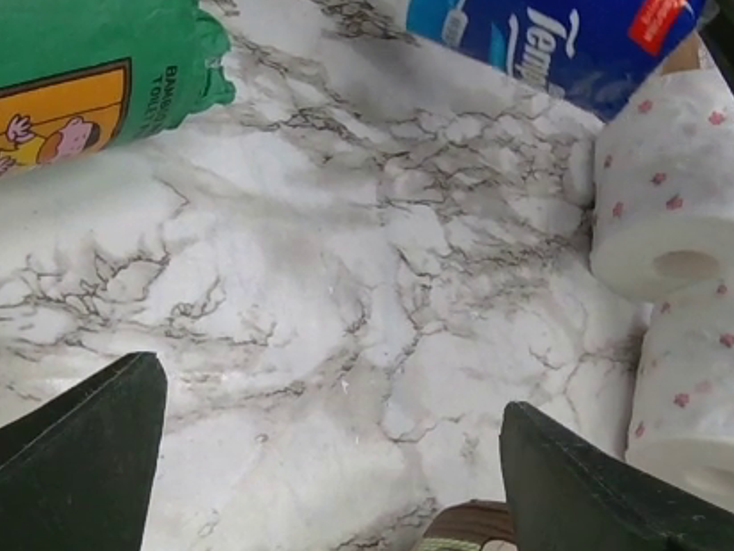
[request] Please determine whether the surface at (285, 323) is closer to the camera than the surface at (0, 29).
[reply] No
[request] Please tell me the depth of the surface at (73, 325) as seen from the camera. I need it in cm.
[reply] ~25.5 cm
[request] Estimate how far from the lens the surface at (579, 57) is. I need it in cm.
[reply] ~29.5 cm
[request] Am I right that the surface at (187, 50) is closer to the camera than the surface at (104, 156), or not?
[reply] Yes
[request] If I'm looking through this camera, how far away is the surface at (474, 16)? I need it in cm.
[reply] ~29.8 cm
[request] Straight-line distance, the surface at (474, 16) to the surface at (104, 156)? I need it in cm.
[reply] ~16.2 cm
